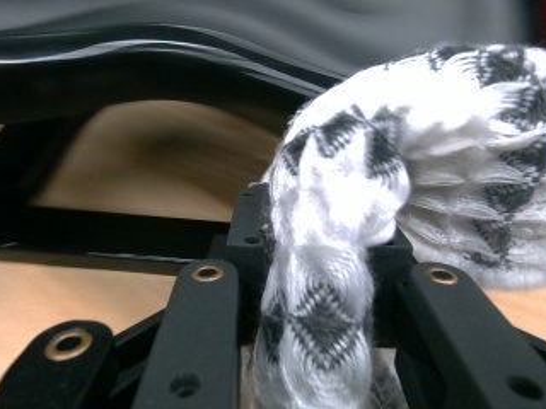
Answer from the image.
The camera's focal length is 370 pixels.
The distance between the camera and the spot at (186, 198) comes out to 0.224 m.
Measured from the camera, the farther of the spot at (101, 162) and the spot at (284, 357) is the spot at (101, 162).
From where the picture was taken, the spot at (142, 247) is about 0.190 m away.
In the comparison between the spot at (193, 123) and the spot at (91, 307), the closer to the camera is the spot at (91, 307).
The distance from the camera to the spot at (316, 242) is 0.072 m.
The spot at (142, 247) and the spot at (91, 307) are 0.036 m apart.
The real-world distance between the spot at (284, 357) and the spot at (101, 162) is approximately 0.210 m.
